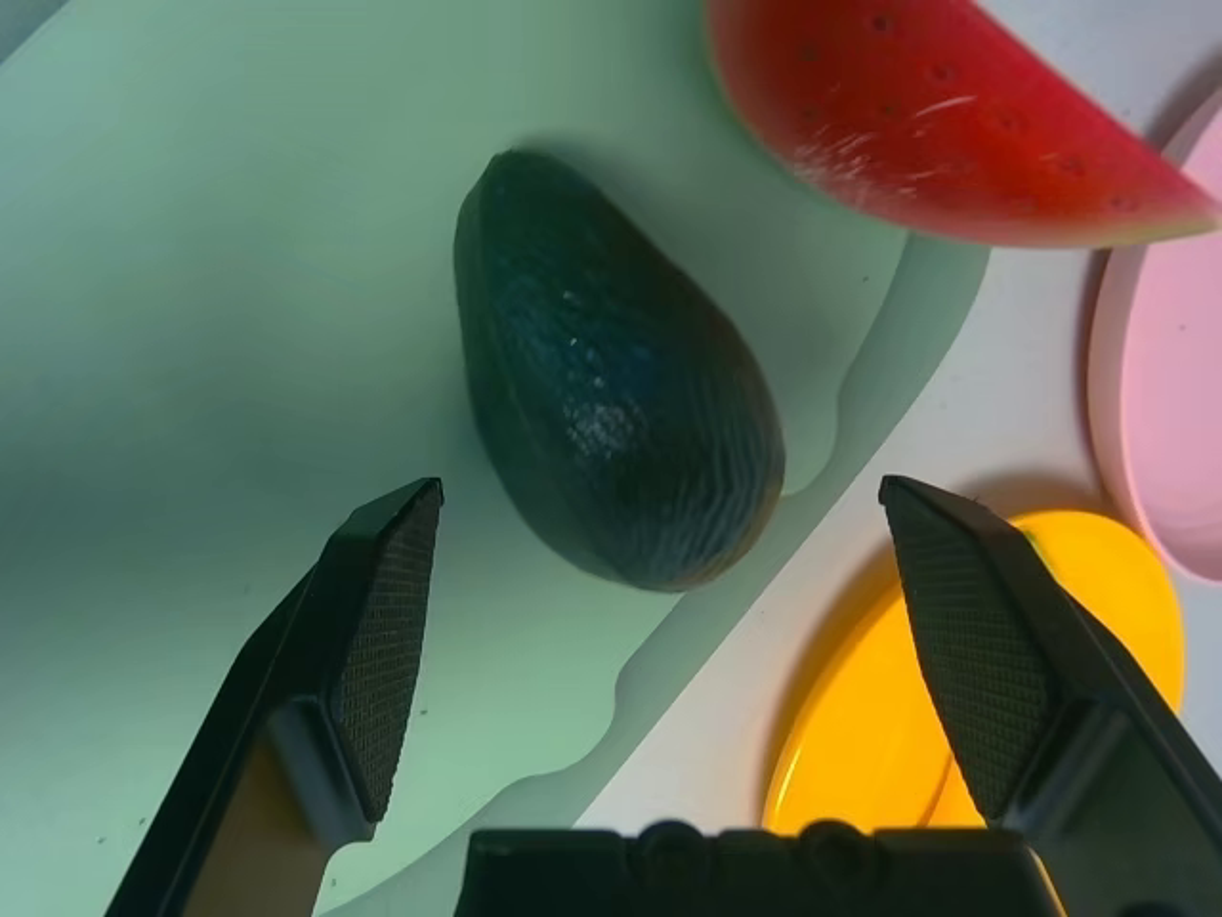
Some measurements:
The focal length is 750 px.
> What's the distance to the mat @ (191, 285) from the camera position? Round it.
0.15 metres
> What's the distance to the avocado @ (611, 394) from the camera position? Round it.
0.15 metres
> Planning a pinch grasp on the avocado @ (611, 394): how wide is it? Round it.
0.06 metres
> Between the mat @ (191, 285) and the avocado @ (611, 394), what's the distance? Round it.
0.09 metres
